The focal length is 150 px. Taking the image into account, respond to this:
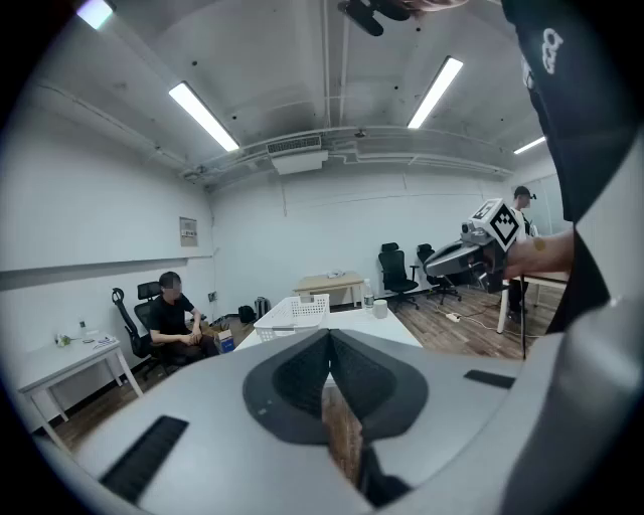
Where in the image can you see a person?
(175, 323)

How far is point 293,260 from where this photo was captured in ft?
9.836

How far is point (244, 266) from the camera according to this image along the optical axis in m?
3.018

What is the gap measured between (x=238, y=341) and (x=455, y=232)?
4836 mm

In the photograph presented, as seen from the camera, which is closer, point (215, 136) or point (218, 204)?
point (215, 136)

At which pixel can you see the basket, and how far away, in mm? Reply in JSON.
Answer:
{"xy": [293, 315], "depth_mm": 819}

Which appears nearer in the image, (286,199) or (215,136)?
(215,136)

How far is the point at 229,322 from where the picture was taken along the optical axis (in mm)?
2760

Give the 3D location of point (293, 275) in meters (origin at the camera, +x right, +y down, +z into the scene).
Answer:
(-0.644, 0.382, 3.009)

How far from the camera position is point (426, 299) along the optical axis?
8.471ft

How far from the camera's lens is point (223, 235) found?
9.874 feet

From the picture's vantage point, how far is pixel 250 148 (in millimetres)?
2259

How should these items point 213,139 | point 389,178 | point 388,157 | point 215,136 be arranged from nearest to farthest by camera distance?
point 215,136 → point 213,139 → point 388,157 → point 389,178

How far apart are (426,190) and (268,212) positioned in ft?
11.429

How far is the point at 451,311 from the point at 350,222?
7.780 ft

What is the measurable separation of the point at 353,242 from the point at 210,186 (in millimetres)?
3503

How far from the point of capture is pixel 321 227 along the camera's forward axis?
296.3 cm

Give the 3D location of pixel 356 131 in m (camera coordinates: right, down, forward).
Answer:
(0.582, -2.322, 2.317)

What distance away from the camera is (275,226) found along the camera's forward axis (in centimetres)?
298.5

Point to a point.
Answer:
[328, 333]
